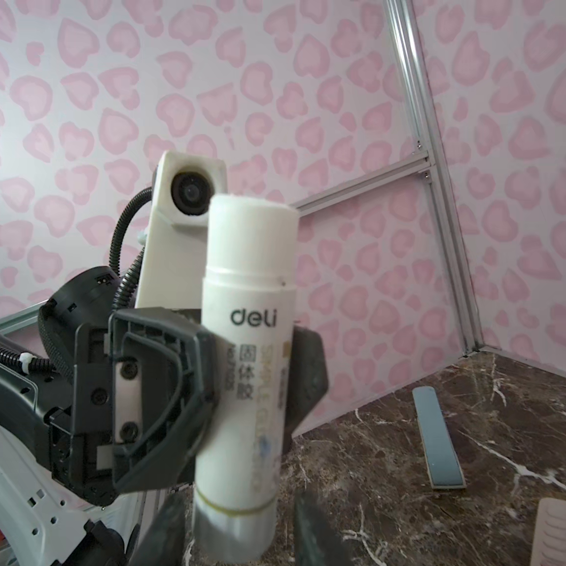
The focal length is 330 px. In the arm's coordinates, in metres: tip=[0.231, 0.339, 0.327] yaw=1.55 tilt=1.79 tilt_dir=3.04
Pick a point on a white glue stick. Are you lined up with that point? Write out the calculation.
White glue stick: pixel (247, 309)
Going straight down, the gripper lands at: (233, 486)
Gap right in the image ≈ 0.020 m
Gap up in the image ≈ -0.003 m
Image right, in the arm's axes = (cos(yaw), sin(yaw)) = (cos(1.55), sin(1.55)) = (0.021, 1.000)
Image up, in the arm's axes = (-sin(yaw), cos(yaw)) = (-1.000, 0.021)
Move = gap right × image right + gap up × image up = 0.020 × (0.021, 1.000) + (-0.003) × (-1.000, 0.021) = (0.003, 0.020) m
Target = tip + move = (0.231, 0.339) + (0.003, 0.020) = (0.234, 0.359) m
Length of the move = √(0.003² + 0.020²) = 0.02022 m
Lined up (within 0.02 m)? 0.02022 ≥ 0.02, so no
